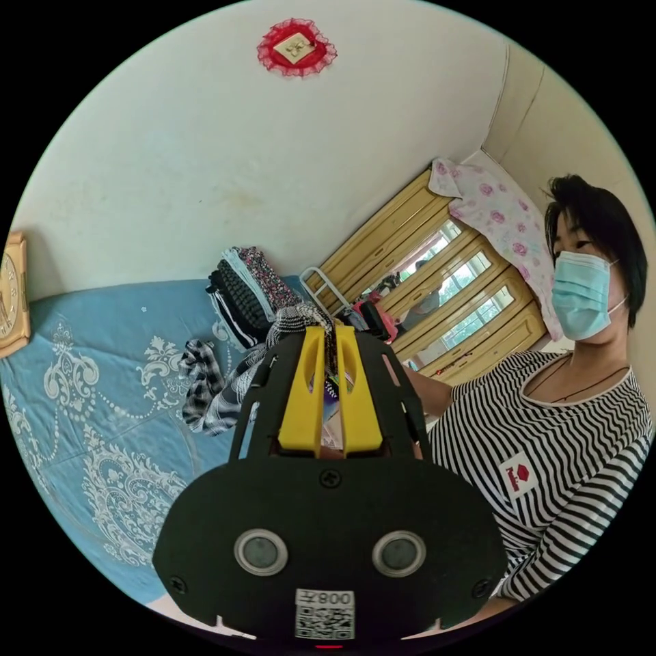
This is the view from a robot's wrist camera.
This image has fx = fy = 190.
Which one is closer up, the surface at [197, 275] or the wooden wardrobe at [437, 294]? The surface at [197, 275].
